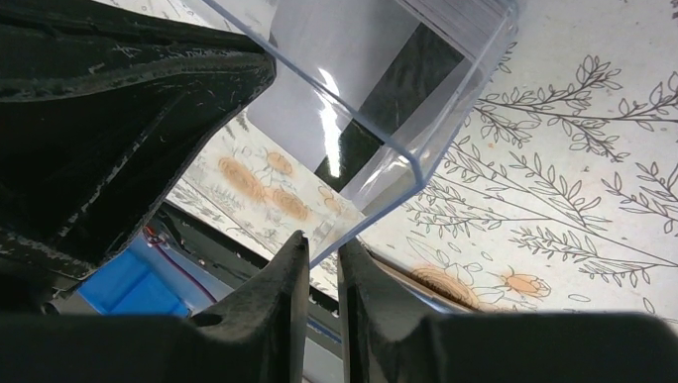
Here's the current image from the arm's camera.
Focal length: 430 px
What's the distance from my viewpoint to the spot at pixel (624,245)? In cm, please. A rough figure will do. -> 15 cm
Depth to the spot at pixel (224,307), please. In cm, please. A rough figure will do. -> 8 cm
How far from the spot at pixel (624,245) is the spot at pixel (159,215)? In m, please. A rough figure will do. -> 0.44 m
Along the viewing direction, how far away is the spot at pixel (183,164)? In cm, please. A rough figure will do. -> 13 cm
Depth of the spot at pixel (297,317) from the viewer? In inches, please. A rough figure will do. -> 4 in
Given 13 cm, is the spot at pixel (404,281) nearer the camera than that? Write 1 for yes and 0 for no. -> 0
